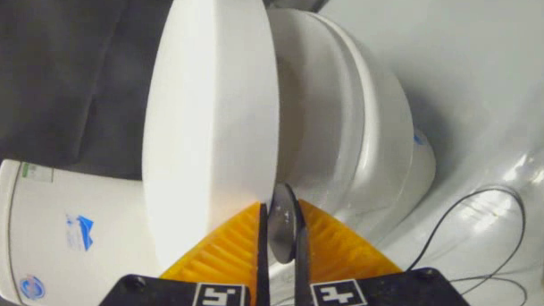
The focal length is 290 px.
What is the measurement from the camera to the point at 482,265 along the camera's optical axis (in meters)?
0.381

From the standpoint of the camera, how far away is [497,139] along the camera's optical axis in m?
0.413

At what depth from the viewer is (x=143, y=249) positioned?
45.3 cm

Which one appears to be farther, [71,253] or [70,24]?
[70,24]

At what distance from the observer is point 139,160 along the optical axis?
1131 mm

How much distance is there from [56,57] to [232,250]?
0.913m

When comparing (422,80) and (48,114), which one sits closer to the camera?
(422,80)

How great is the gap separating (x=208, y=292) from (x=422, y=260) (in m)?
0.547

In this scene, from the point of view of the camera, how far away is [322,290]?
7.8 centimetres

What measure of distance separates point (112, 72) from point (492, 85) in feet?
3.448

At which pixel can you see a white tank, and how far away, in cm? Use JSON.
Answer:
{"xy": [63, 239], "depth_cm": 36.6}

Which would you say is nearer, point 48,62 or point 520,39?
point 520,39

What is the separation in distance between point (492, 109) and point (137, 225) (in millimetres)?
710

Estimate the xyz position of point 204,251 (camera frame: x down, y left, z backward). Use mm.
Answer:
(47, 27, -108)

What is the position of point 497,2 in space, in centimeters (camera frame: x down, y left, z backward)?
(-33.3, -49.9, -39.2)

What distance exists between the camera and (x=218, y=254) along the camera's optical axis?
4.21 inches

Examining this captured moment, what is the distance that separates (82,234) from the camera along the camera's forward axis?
0.400m

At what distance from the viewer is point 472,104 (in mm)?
458

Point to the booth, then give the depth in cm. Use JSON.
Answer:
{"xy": [73, 33], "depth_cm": 63.8}

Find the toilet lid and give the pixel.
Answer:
(212, 114)

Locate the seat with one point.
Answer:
(323, 105)
